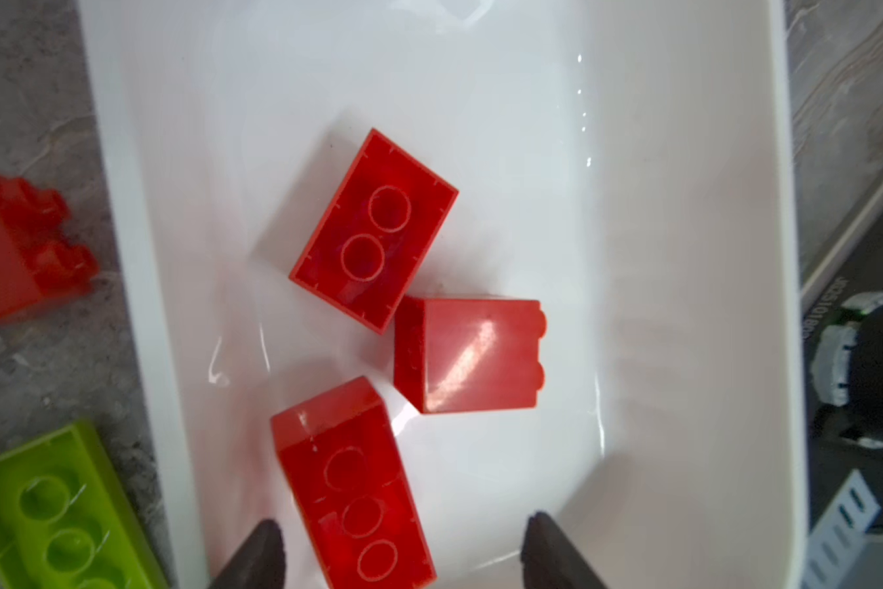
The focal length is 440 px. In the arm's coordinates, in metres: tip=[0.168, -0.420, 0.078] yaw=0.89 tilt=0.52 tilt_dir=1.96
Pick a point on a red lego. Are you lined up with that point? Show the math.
Red lego: pixel (333, 434)
Spot straight below the gripper: (363, 474)
Gap right in the picture ≈ -0.009 m
Gap up in the picture ≈ 0.013 m
Picture right, in the arm's axes = (cos(yaw), sin(yaw)) = (cos(0.89), sin(0.89)) = (0.629, 0.777)
Picture up, in the arm's axes = (-sin(yaw), cos(yaw)) = (-0.777, 0.629)
Move = gap right * picture right + gap up * picture up = -0.009 * (0.629, 0.777) + 0.013 * (-0.777, 0.629) = (-0.016, 0.001) m
Target = tip + move = (0.168, -0.420) + (-0.016, 0.001) = (0.152, -0.419) m
Length of the move = sqrt((-0.016)^2 + 0.001^2) = 0.016 m
Lined up (within 0.02 m)? 0.016 < 0.02, so yes
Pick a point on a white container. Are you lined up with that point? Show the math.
White container: pixel (548, 33)
Spot straight below the gripper: (363, 474)
Gap right in the picture ≈ 0.075 m
Gap up in the picture ≈ 0.141 m
Picture right, in the arm's axes = (cos(yaw), sin(yaw)) = (cos(0.89), sin(0.89)) = (0.629, 0.777)
Picture up, in the arm's axes = (-sin(yaw), cos(yaw)) = (-0.777, 0.629)
Move = gap right * picture right + gap up * picture up = 0.075 * (0.629, 0.777) + 0.141 * (-0.777, 0.629) = (-0.062, 0.147) m
Target = tip + move = (0.168, -0.420) + (-0.062, 0.147) = (0.106, -0.273) m
Length of the move = sqrt((-0.062)^2 + 0.147^2) = 0.160 m
Lined up (within 0.02 m)? 0.160 >= 0.02, so no
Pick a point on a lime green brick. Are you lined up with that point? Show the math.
Lime green brick: pixel (45, 505)
Spot straight below the gripper: (363, 474)
Gap right in the picture ≈ -0.088 m
Gap up in the picture ≈ -0.006 m
Picture right, in the arm's axes = (cos(yaw), sin(yaw)) = (cos(0.89), sin(0.89)) = (0.629, 0.777)
Picture up, in the arm's axes = (-sin(yaw), cos(yaw)) = (-0.777, 0.629)
Move = gap right * picture right + gap up * picture up = -0.088 * (0.629, 0.777) + (-0.006) * (-0.777, 0.629) = (-0.051, -0.072) m
Target = tip + move = (0.168, -0.420) + (-0.051, -0.072) = (0.117, -0.492) m
Length of the move = sqrt((-0.051)^2 + (-0.072)^2) = 0.088 m
Lined up (within 0.02 m)? 0.088 >= 0.02, so no
